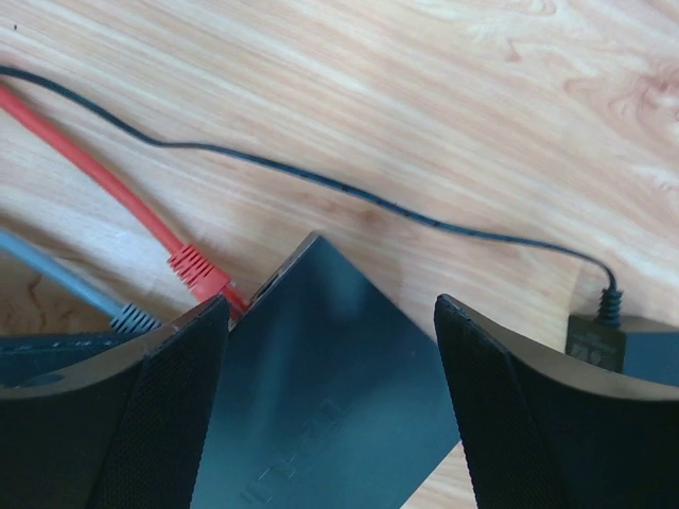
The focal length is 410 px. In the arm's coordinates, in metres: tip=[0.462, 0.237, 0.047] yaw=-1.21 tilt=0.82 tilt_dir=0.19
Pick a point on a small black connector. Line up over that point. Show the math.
Small black connector: at (594, 333)
Where the gripper would land: (329, 305)
Gap right in the picture: about 0.121 m
Gap up in the picture: about -0.018 m
Picture right, in the arm's axes = (cos(yaw), sin(yaw)) = (cos(-1.21), sin(-1.21)) = (0.353, -0.936)
Picture up, in the arm's axes = (-sin(yaw), cos(yaw)) = (0.936, 0.353)
Move = gap right * picture right + gap up * picture up = 0.121 * (0.353, -0.936) + (-0.018) * (0.936, 0.353) = (0.026, -0.120) m
New position = tip + move = (0.462, 0.237) + (0.026, -0.120) = (0.488, 0.117) m
Distance to move = sqrt(0.026^2 + (-0.120)^2) = 0.123 m
Lined up before the move (within 0.02 m)? 0.123 >= 0.02, so no
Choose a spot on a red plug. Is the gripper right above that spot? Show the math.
Red plug: at (202, 269)
Where the gripper would land: (329, 305)
Gap right in the picture: about -0.046 m
Gap up in the picture: about 0.013 m
Picture right, in the arm's axes = (cos(yaw), sin(yaw)) = (cos(-1.21), sin(-1.21)) = (0.353, -0.936)
Picture up, in the arm's axes = (-sin(yaw), cos(yaw)) = (0.936, 0.353)
Move = gap right * picture right + gap up * picture up = -0.046 * (0.353, -0.936) + 0.013 * (0.936, 0.353) = (-0.004, 0.048) m
New position = tip + move = (0.462, 0.237) + (-0.004, 0.048) = (0.458, 0.285) m
Distance to move = sqrt((-0.004)^2 + 0.048^2) = 0.048 m
Lined up (within 0.02 m)? 0.048 >= 0.02, so no
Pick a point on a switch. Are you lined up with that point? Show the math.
Switch: at (329, 403)
Where the gripper would land: (329, 305)
Gap right in the picture: about 0.001 m
Gap up in the picture: about -0.039 m
Picture right, in the arm's axes = (cos(yaw), sin(yaw)) = (cos(-1.21), sin(-1.21)) = (0.353, -0.936)
Picture up, in the arm's axes = (-sin(yaw), cos(yaw)) = (0.936, 0.353)
Move = gap right * picture right + gap up * picture up = 0.001 * (0.353, -0.936) + (-0.039) * (0.936, 0.353) = (-0.036, -0.015) m
New position = tip + move = (0.462, 0.237) + (-0.036, -0.015) = (0.426, 0.222) m
Distance to move = sqrt((-0.036)^2 + (-0.015)^2) = 0.039 m
Lined up (within 0.02 m)? 0.039 >= 0.02, so no
